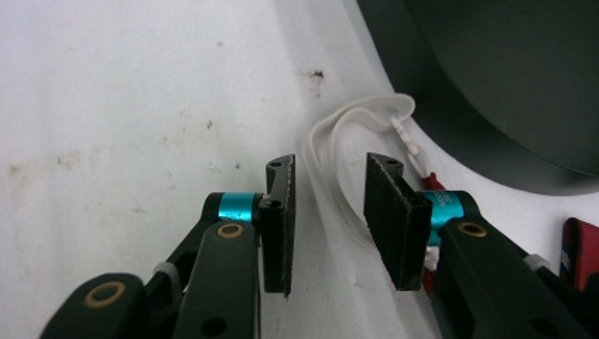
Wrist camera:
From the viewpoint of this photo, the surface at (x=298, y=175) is 12.1 centimeters away.
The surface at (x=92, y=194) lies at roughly 11.1 centimeters from the camera.
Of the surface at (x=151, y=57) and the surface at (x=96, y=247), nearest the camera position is the surface at (x=96, y=247).
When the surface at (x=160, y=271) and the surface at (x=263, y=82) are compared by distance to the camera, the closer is the surface at (x=160, y=271).
